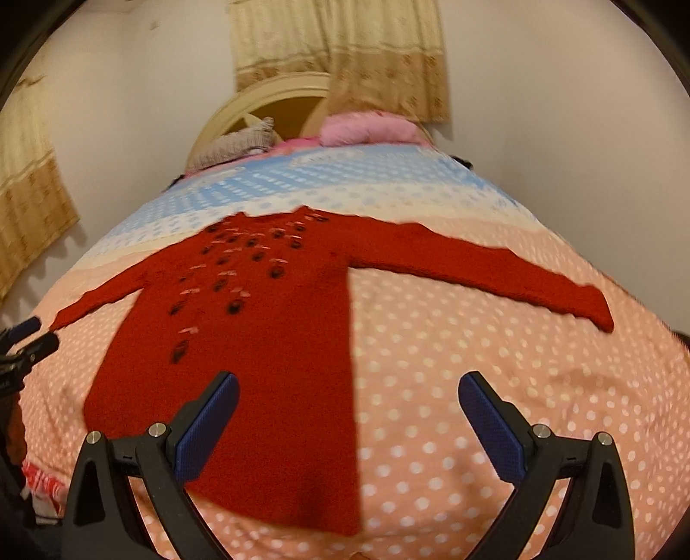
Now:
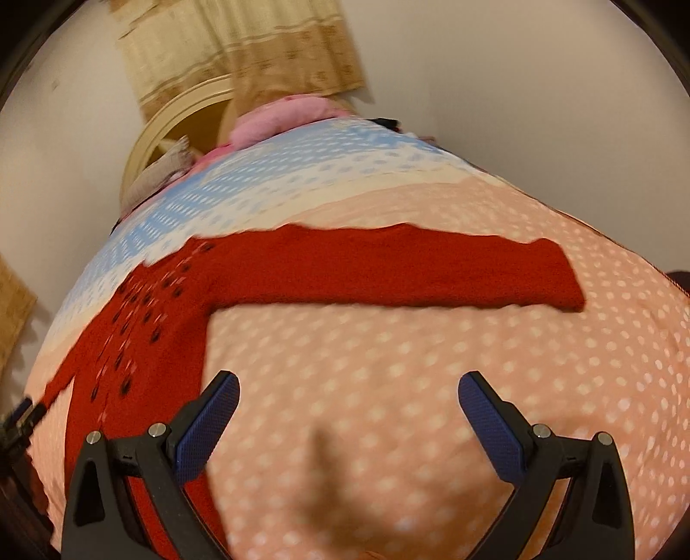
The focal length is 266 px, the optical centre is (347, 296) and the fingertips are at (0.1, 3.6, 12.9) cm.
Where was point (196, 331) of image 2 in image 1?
[337, 277]
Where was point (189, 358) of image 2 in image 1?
[332, 295]
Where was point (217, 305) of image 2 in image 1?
[354, 263]
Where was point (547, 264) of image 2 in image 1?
[592, 299]
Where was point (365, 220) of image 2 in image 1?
[472, 238]
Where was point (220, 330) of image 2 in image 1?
[361, 281]
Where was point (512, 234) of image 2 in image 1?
[571, 276]
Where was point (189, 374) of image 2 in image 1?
[335, 307]
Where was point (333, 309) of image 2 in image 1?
[461, 288]
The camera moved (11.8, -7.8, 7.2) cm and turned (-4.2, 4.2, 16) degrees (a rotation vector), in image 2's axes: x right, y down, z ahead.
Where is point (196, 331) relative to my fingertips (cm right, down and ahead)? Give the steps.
Same point in image 1: (337, 277)
Lens distortion: too large to triangulate
Estimated depth ≈ 25.1 cm
Right of the camera ≈ -16.3 cm
Down from the camera ≈ 3.8 cm
Offset = (right, down, depth) − fingertips = (-16.3, 3.8, 25.1) − (0.1, 3.6, 12.9) = (-16.4, 0.2, 12.2) cm
Between the fingers? no
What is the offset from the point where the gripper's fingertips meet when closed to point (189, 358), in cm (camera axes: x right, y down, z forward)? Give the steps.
Same point in image 1: (332, 295)
Lens distortion: too large to triangulate
Estimated depth ≈ 22.8 cm
Right of the camera ≈ -16.0 cm
Down from the camera ≈ 6.2 cm
Offset = (right, down, depth) − fingertips = (-16.0, 6.2, 22.8) − (0.1, 3.6, 12.9) = (-16.1, 2.6, 9.9) cm
Between the fingers? no
